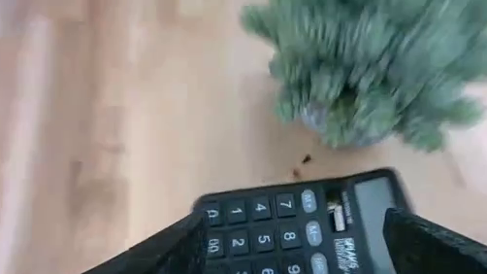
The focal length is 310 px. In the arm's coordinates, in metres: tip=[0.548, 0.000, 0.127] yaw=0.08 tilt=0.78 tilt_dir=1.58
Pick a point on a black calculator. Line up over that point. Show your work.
Black calculator: at (288, 257)
Spot straight below the gripper: (270, 261)
Offset right in the picture ≈ 0.011 m
Offset up in the picture ≈ 0.001 m
Picture right, in the arm's axes = (cos(yaw), sin(yaw)) = (cos(0.08), sin(0.08)) = (0.997, 0.080)
Picture up, in the arm's axes = (-sin(yaw), cos(yaw)) = (-0.080, 0.997)
Move = offset right × picture right + offset up × picture up = 0.011 × (0.997, 0.080) + 0.001 × (-0.080, 0.997) = (0.011, 0.002) m
New position = tip + move = (0.548, 0.000) + (0.011, 0.002) = (0.559, 0.002) m
Distance to move = √(0.011² + 0.002²) = 0.011 m
Lined up before the move (within 0.02 m)? 0.011 < 0.02, so yes
